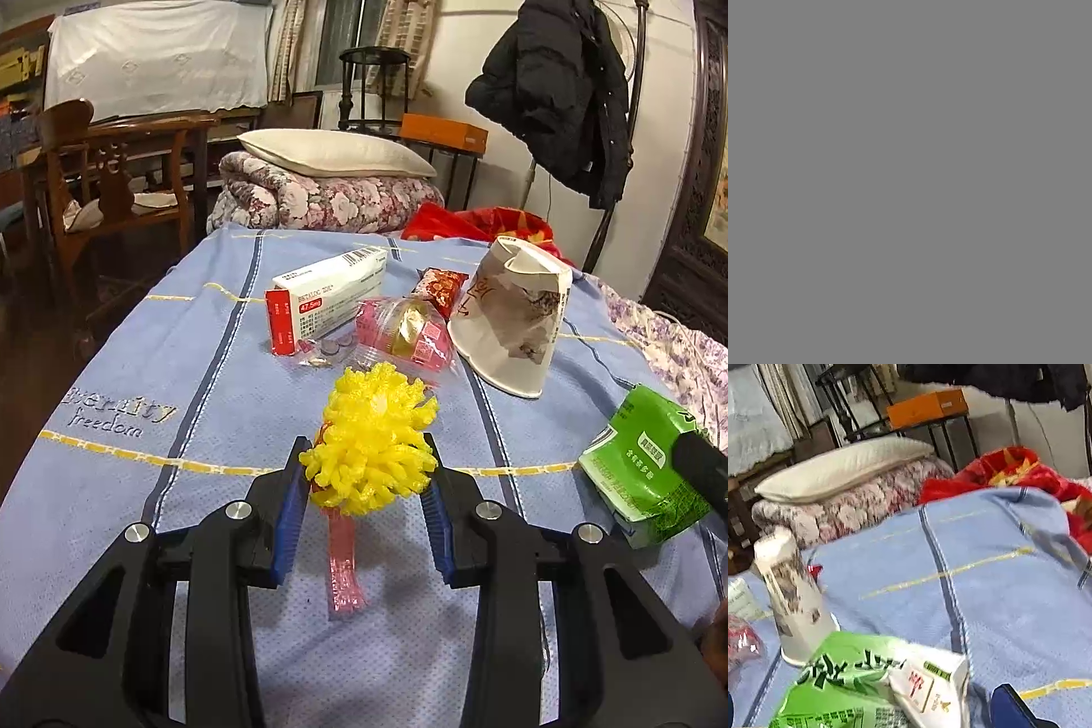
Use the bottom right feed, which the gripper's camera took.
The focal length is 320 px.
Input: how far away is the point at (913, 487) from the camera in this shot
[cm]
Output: Roughly 123.6 centimeters
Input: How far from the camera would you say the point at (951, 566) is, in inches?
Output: Roughly 11.3 inches
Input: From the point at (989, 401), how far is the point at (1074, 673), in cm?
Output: Roughly 155.1 centimeters
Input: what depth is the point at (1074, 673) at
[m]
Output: Roughly 0.135 meters
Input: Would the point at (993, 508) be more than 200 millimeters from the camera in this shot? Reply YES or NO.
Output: YES
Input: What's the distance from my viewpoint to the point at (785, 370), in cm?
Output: Roughly 254.1 centimeters
